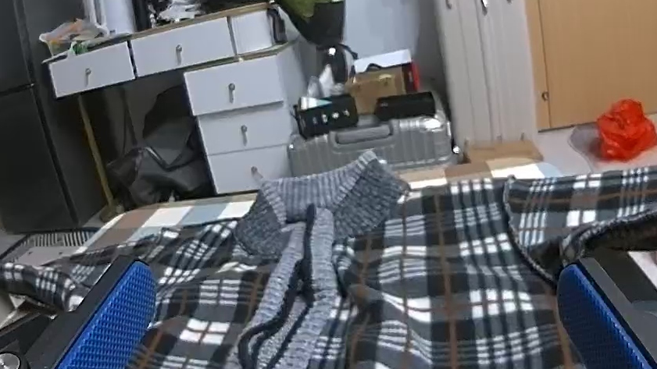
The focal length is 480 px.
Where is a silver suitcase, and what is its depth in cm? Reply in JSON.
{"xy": [481, 13], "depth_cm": 143.5}
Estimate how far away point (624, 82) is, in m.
1.898
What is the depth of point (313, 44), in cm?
189.1
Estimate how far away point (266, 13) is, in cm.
160.9
